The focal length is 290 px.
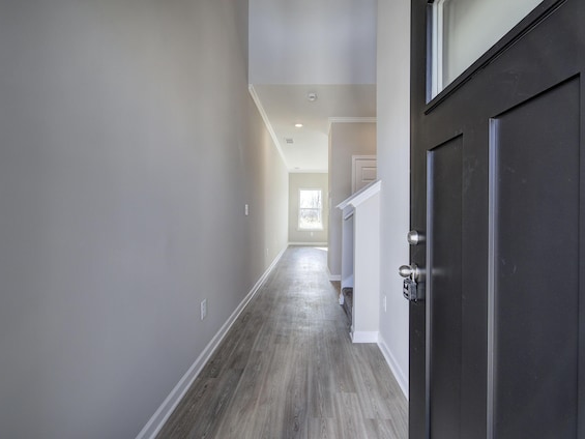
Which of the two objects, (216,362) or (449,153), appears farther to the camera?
(216,362)

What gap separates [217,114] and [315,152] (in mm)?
4706

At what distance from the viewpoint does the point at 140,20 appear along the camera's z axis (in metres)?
1.30

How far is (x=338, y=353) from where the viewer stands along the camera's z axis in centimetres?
220

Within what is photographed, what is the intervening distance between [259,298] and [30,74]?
320 cm

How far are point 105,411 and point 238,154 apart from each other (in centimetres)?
237

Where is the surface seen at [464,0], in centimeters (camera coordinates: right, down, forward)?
(45, -58, 74)

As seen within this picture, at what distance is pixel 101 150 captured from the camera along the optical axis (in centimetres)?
107

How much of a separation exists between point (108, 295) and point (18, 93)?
693 mm

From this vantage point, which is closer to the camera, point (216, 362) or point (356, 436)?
point (356, 436)

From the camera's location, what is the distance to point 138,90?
1.29 metres

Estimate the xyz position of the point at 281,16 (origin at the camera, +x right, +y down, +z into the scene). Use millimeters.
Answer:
(-124, -2345, 3321)

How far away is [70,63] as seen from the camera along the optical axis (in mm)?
935

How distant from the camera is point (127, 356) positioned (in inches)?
48.0

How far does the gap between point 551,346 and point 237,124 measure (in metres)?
2.92

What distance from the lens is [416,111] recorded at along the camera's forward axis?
90 centimetres

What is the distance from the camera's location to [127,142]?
3.99 feet

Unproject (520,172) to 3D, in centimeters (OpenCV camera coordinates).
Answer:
(41, -8, 50)

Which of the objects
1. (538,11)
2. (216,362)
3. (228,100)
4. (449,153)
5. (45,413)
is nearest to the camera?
(538,11)

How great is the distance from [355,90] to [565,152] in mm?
3403

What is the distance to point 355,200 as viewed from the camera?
7.65ft

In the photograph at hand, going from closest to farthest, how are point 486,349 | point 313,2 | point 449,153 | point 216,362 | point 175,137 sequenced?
point 486,349
point 449,153
point 175,137
point 216,362
point 313,2
